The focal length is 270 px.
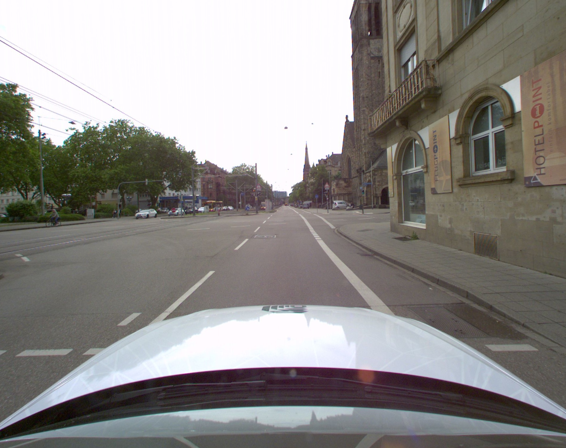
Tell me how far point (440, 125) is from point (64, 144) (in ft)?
272

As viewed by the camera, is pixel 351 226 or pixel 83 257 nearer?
pixel 83 257

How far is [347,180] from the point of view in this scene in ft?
203

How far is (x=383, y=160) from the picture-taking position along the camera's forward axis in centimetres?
4677

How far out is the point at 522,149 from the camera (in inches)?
212

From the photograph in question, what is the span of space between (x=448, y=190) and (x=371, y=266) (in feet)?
11.3

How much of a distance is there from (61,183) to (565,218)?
85854 mm

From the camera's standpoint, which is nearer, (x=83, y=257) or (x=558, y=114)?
(x=558, y=114)

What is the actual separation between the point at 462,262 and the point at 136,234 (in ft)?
49.7

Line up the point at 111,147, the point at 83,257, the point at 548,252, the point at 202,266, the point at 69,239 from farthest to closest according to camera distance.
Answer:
the point at 111,147 → the point at 69,239 → the point at 83,257 → the point at 202,266 → the point at 548,252

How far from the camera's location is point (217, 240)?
1211 cm

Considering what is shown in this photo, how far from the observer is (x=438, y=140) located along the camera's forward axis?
823 centimetres

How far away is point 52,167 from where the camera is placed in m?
62.0

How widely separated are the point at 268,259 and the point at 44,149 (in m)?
74.7

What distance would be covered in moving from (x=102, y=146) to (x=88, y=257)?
6603cm

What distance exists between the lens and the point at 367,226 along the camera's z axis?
15739 millimetres

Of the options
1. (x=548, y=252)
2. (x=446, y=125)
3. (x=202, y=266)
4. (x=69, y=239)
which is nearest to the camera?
(x=548, y=252)

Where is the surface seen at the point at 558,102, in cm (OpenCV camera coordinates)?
(474, -206, 458)

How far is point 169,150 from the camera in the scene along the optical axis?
190 ft

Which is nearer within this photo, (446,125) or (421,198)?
(446,125)

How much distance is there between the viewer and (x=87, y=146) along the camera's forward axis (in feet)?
191

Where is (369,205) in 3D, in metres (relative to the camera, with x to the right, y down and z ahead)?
(14.72, -3.17, 46.65)

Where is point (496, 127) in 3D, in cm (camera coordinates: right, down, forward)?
(501, -224, 630)
